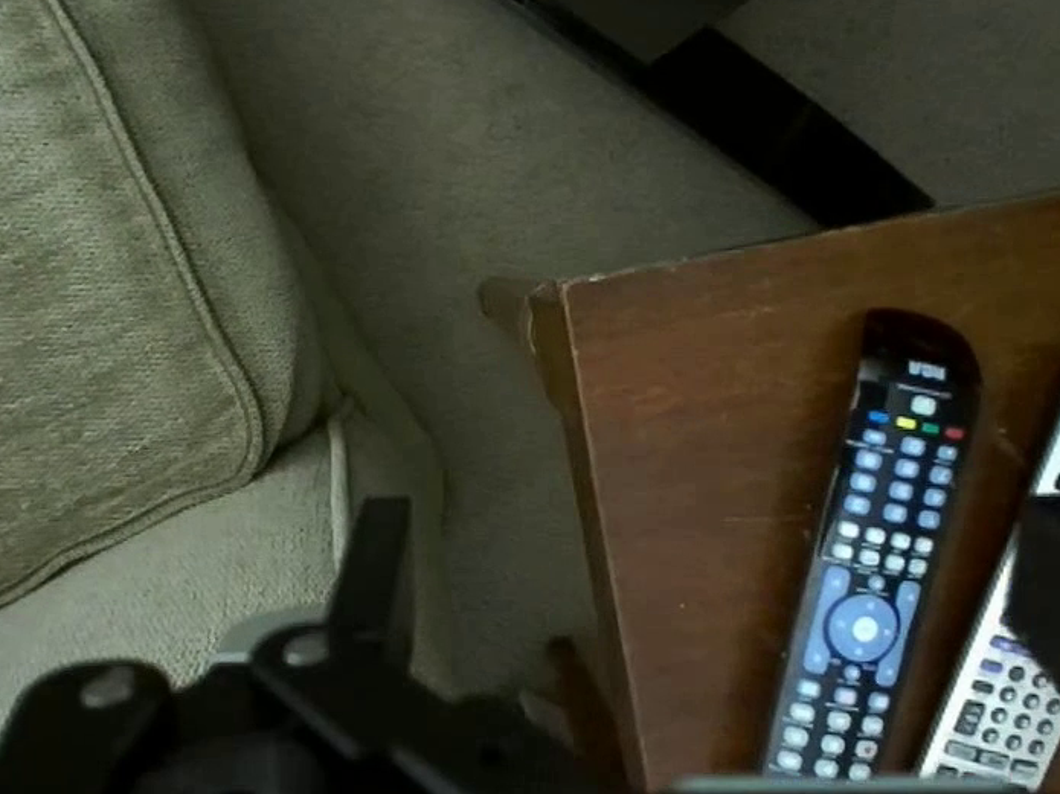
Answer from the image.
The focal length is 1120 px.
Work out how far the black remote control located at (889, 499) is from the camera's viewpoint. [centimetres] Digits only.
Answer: 41.1
